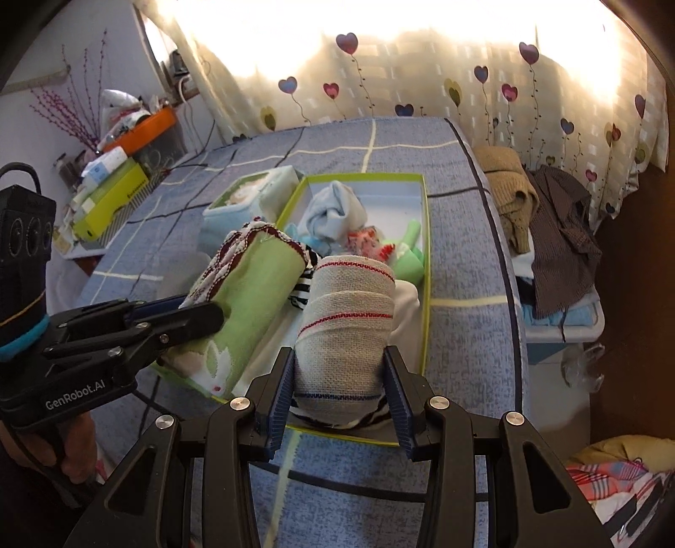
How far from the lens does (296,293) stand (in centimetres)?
18.6

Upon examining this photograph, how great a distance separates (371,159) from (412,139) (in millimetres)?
117

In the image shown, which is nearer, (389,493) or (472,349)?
(389,493)

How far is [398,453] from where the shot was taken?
0.15 meters

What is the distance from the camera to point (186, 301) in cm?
15.4

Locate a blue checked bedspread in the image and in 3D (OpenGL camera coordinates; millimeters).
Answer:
[468, 295], at (116, -8, -207)

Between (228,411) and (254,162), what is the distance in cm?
52.5

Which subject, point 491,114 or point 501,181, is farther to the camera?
point 491,114

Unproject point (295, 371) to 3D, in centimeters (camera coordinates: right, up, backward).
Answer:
(-1.9, -3.8, -11.2)

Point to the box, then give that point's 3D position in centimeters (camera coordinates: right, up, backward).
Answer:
[424, 245], at (7.8, 3.7, -22.0)

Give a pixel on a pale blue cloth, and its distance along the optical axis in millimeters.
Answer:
(333, 209), 238 millimeters

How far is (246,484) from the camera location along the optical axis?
0.05 meters

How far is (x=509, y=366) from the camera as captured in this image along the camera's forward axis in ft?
0.52

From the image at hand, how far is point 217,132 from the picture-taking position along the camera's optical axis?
60.7cm

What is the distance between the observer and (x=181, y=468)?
2.04 inches

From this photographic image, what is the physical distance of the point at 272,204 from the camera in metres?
0.27

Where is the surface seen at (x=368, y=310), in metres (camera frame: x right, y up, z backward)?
(0.014, -0.010, -0.114)

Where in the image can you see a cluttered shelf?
(114, 190)

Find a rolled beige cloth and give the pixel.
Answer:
(348, 321)

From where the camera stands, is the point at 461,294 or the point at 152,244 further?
the point at 152,244

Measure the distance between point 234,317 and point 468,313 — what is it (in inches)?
7.08

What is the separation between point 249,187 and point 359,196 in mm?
138
